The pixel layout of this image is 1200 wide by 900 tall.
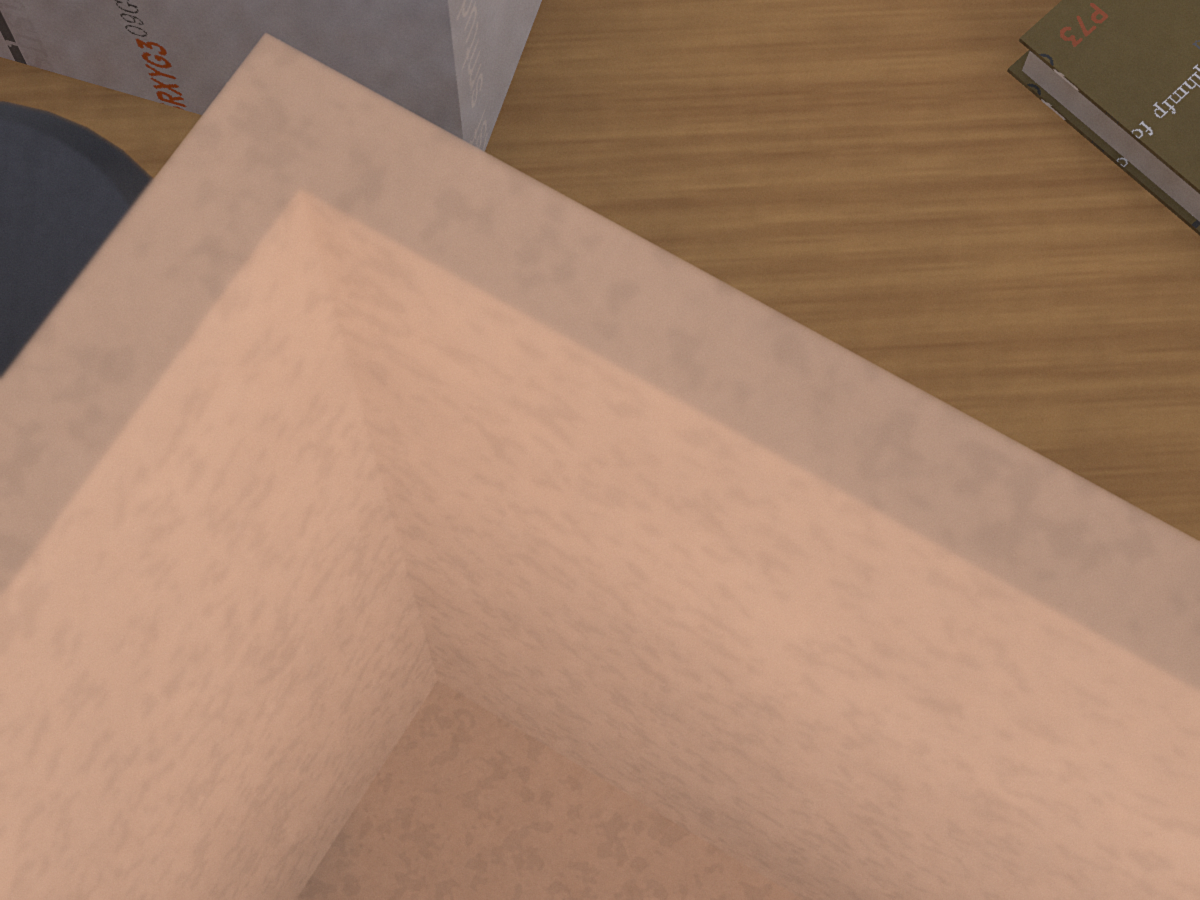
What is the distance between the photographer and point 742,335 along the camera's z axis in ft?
0.52

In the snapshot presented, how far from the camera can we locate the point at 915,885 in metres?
0.26

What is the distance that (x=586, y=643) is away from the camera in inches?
9.53

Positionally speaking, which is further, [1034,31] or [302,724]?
[1034,31]

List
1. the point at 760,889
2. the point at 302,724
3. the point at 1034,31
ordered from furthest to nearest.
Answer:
the point at 1034,31 → the point at 760,889 → the point at 302,724

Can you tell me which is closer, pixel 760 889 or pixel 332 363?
pixel 332 363

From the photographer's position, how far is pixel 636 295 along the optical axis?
6.27 inches

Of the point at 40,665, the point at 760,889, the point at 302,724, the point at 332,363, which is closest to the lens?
the point at 40,665

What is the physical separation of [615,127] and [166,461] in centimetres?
20.3

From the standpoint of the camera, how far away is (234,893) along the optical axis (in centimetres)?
26.8

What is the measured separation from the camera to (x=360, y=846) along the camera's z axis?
310mm

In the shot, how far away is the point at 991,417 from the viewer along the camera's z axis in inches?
13.33

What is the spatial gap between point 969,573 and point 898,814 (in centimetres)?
8.3

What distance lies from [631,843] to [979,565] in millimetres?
169

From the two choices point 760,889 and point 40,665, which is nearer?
point 40,665

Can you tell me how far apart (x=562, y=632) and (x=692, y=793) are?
5.1 centimetres

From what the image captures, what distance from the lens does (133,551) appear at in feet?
0.56

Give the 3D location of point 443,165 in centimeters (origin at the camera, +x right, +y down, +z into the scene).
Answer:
(-1.3, -2.3, 16.3)

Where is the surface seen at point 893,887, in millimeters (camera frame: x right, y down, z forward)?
(39, 58, 265)

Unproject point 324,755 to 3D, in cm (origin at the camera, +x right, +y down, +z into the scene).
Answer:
(-3.8, 4.2, 27.4)

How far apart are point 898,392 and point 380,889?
0.579ft

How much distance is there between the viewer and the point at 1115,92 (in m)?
0.35

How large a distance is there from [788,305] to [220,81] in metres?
0.10
